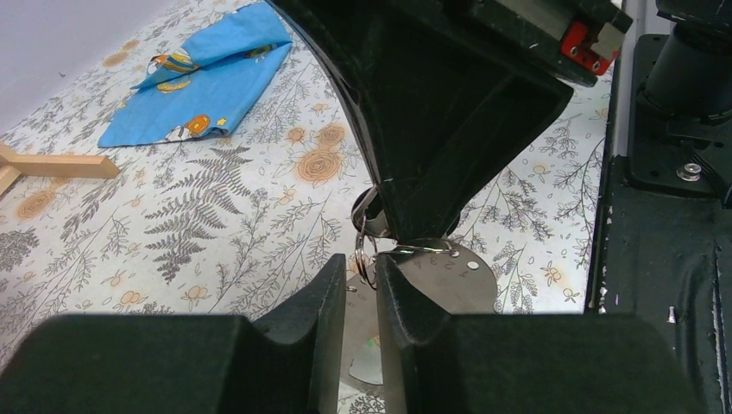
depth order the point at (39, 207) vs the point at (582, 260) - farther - The point at (39, 207).
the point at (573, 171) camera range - 11.7 in.
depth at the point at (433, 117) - 4.4 in.
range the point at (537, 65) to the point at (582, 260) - 7.9 in.
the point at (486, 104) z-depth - 4.3 in.
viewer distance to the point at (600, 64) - 3.9 in.
